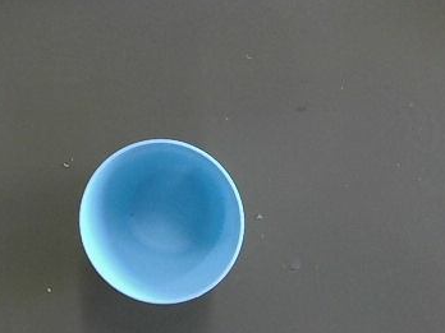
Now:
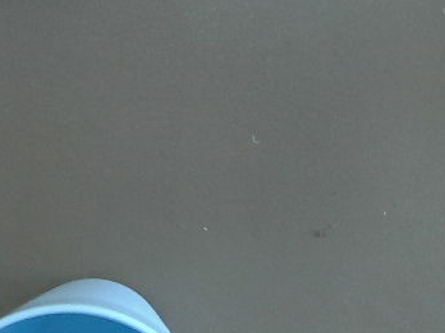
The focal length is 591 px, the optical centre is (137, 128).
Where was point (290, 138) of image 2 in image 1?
[271, 51]
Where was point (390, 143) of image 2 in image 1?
[337, 42]
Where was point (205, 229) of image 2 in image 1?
[226, 119]
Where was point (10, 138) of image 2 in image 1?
[95, 85]
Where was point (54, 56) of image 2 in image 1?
[112, 29]
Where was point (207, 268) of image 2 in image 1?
[232, 143]
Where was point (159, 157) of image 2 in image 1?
[189, 79]
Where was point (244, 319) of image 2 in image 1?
[262, 171]
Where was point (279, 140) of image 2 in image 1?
[264, 54]
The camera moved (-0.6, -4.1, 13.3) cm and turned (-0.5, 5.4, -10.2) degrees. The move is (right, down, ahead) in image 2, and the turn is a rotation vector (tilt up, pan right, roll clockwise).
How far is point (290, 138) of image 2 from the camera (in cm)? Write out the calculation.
Same point in image 1: (271, 51)
Lens distortion: small
With the camera's turn undone = (271, 51) rotated by (0.5, -5.4, 10.2) degrees = (226, 67)
Disparity in y = 67 − 138 = -71 px
Pixels from centre = 67 − 128 = -61 px
Depth = (focal length × move down − pixels from centre × move ahead) ÷ disparity = (591 × (-4.1) − (-61) × 13.3) ÷ (-71) = (-2423.1 − (-811.3)) ÷ (-71) = -1611.8 ÷ (-71) = 22.7 cm
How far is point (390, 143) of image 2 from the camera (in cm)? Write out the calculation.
Same point in image 1: (337, 42)
Lens distortion: small
With the camera's turn undone = (337, 42) rotated by (0.5, -5.4, 10.2) degrees = (289, 70)
Disparity in x = 289 − 390 = -101 px
Pixels from centre = 289 − 137 = 152 px
Depth = (focal length × move right − pixels from centre × move ahead) ÷ disparity = (591 × (-0.6) − 152 × 13.3) ÷ (-101) = (-354.6 − 2021.6) ÷ (-101) = -2376.2 ÷ (-101) = 23.5 cm
